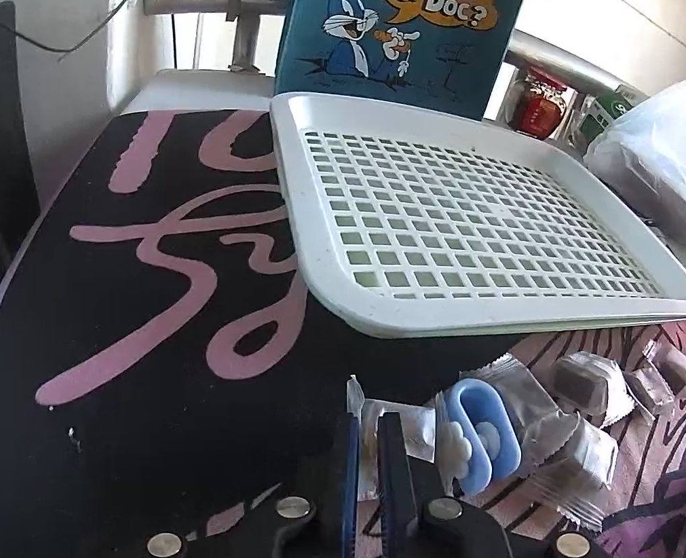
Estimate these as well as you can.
Q1. the camera and pixel (655,402) less than 40 cm apart? Format: JSON
A1. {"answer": true}

Q2. Given 16 cm, is pixel (355,226) nearer the camera than that? Format: JSON
A2. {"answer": false}

Q3. Which is nearer to us in this shot, pixel (159,407) or pixel (72,308)? Format: JSON
A3. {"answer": "pixel (159,407)"}

Q4. What's the distance from my viewpoint to pixel (457,240), in centimetres? Format: JSON
A4. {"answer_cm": 24.2}

